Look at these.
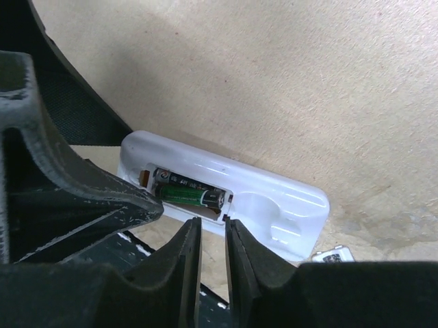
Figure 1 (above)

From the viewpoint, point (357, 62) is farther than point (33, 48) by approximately 3.0 centimetres.
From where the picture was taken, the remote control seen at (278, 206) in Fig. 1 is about 16.9 centimetres away.
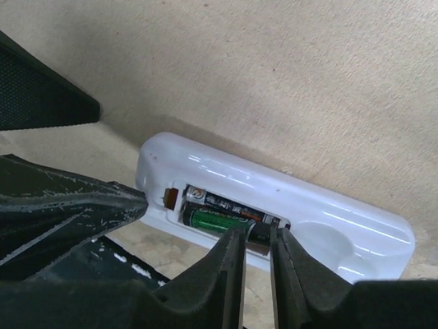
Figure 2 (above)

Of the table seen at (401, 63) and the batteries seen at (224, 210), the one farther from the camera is the batteries.
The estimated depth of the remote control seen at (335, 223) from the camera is 14.9 centimetres.
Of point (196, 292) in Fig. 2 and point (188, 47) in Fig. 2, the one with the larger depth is point (188, 47) in Fig. 2.
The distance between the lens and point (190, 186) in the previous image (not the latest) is 17.8 centimetres.
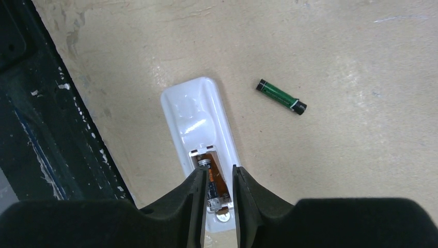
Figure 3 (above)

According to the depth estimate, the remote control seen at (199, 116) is 17.7 centimetres from the camera.
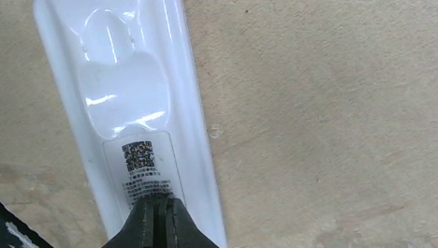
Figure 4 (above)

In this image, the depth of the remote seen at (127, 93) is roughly 13.4 centimetres.
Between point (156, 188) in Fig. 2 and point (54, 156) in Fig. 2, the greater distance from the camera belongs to point (54, 156) in Fig. 2.
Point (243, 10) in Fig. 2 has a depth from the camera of 15.2 centimetres.
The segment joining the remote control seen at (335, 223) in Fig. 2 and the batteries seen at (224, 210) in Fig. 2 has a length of 5.0 centimetres.
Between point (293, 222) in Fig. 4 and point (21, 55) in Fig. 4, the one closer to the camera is point (21, 55) in Fig. 4.
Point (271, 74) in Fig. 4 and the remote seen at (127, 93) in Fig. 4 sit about 5.6 centimetres from each other.
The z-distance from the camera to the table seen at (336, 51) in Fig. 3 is 17.7 centimetres.
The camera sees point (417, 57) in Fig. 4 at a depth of 16.1 centimetres.
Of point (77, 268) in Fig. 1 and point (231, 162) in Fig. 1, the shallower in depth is point (77, 268) in Fig. 1.
